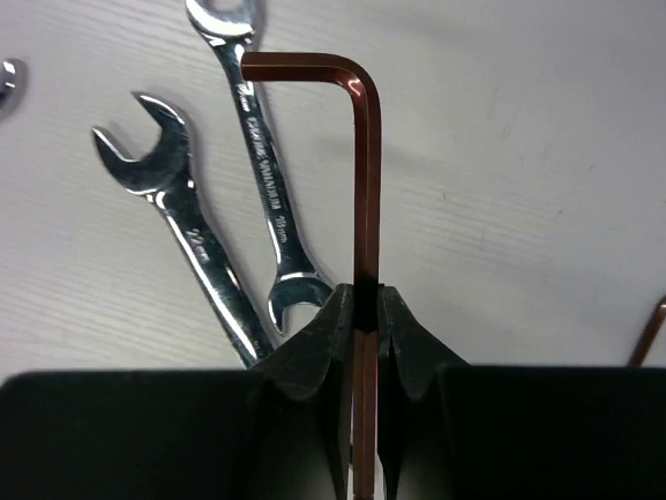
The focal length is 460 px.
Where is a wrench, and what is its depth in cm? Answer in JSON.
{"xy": [229, 31], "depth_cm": 20.1}
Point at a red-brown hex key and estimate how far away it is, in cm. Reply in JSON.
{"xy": [260, 66], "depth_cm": 12.6}
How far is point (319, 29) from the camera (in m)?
0.20
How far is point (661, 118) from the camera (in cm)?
20.9
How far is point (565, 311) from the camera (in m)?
0.22
